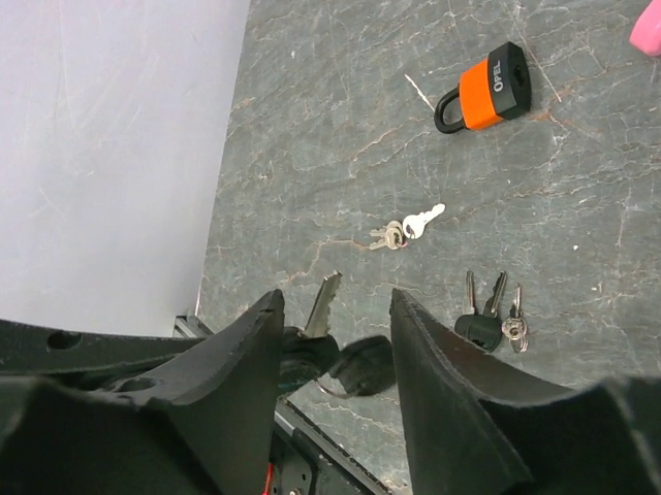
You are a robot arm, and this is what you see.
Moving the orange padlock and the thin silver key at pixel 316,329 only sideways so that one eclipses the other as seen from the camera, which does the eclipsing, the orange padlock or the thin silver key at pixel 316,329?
the thin silver key
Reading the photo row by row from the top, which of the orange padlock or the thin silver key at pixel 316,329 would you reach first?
the orange padlock
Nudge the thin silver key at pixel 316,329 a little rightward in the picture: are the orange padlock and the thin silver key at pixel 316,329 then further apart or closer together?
closer together
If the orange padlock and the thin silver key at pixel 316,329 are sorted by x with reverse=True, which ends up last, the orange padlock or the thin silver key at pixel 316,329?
the thin silver key
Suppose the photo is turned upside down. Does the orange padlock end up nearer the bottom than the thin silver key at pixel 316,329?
yes
